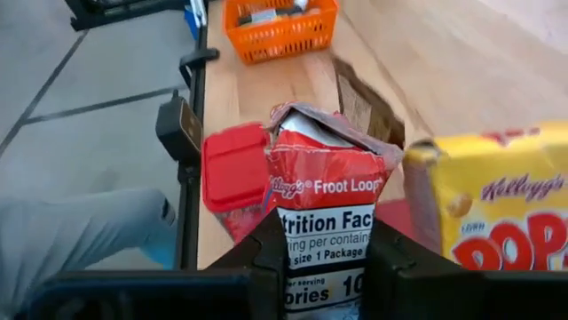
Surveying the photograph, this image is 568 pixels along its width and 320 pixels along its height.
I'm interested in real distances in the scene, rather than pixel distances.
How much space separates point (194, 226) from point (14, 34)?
414.0cm

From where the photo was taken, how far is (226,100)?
362 mm

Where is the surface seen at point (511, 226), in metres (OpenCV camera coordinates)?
(0.096, 0.028, 0.121)

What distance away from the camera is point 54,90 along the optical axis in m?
2.163

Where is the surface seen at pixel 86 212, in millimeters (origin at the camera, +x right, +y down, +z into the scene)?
(-421, 109, 602)

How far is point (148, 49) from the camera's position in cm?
238.0

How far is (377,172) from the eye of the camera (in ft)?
0.238

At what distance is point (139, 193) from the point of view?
0.679m

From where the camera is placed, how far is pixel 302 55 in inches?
15.94

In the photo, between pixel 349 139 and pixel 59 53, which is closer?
pixel 349 139

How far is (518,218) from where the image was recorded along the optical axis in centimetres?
12.0

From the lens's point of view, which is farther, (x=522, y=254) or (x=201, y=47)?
(x=201, y=47)

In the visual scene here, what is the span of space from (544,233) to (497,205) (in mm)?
23

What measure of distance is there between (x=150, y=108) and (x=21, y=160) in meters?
0.773

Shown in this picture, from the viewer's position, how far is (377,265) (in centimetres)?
6.7

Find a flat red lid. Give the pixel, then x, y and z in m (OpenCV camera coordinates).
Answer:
[232,168], at (-0.033, 0.004, 0.180)

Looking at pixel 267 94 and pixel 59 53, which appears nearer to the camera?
pixel 267 94

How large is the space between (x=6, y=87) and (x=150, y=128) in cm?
161.4
